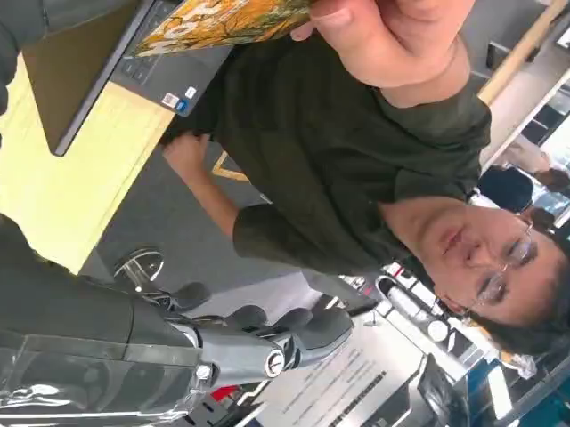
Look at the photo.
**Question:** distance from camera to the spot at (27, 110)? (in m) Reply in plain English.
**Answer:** The spot at (27, 110) sits about 0.39 m away.

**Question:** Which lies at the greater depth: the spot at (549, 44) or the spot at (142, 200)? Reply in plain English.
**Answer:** The spot at (549, 44) is farther.

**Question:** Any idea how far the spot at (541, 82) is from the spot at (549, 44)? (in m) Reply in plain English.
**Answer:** Close to 0.23 m.

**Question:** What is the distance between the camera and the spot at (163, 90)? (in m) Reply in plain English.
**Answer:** 0.50 m from the camera.

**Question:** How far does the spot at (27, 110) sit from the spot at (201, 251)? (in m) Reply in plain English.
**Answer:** roughly 2.32 m

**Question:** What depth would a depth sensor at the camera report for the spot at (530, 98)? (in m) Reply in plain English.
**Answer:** 2.54 m.

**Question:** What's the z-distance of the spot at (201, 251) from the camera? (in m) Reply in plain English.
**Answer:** It's roughly 2.66 m from the lens.

